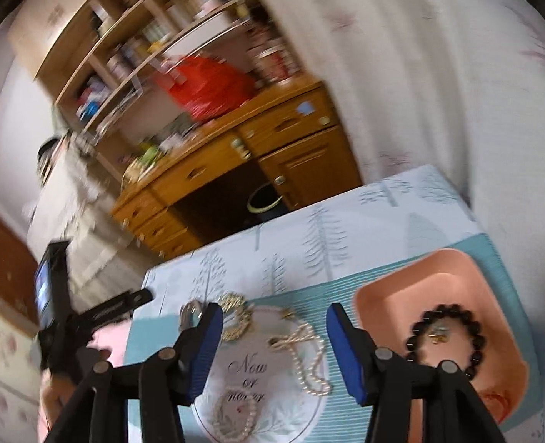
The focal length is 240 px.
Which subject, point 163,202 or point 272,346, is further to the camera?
point 163,202

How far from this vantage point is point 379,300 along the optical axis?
0.226 m

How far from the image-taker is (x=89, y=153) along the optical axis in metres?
1.039

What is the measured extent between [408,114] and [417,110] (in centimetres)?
4.6

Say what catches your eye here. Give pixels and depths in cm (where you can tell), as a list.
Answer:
- peach tray (381, 297): 22.4 cm
- pearl bracelet (234, 418)
- dark bead bracelet (447, 341)
- pearl necklace (308, 360)

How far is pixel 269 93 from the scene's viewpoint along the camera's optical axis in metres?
0.864

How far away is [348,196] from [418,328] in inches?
9.21

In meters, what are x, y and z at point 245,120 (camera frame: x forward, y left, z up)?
(0.800, 0.098, 0.369)

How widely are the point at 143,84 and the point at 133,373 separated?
4.129ft

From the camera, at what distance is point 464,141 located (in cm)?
25.7

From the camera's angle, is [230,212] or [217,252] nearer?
[217,252]

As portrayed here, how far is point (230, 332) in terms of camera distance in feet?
0.975

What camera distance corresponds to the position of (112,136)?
1188 mm

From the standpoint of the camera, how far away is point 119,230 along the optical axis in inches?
46.69

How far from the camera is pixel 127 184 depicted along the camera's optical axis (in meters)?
1.220

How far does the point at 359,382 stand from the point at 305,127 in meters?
0.859

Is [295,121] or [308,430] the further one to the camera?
[295,121]

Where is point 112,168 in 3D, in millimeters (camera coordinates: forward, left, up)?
(1157, 951, 343)
